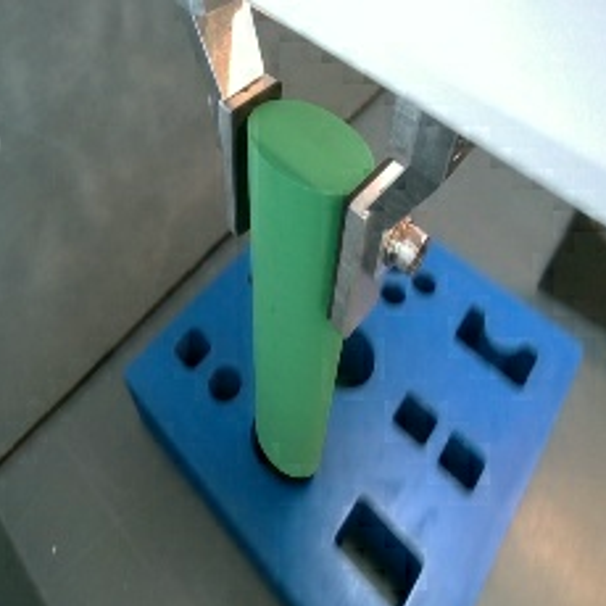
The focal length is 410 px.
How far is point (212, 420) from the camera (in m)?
0.265
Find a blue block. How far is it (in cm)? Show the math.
Pixel: (385, 557)
Edges: (252, 552), (509, 295)
Size in pixels = √((509 − 252)² + (552 − 295)²) = 363 px
True size ≈ 23.3 cm
Depth = focal length × true size / size in pixels = 410 × 23.3 / 363 = 26.3 cm
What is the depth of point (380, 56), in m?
0.078
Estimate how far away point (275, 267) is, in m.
0.142
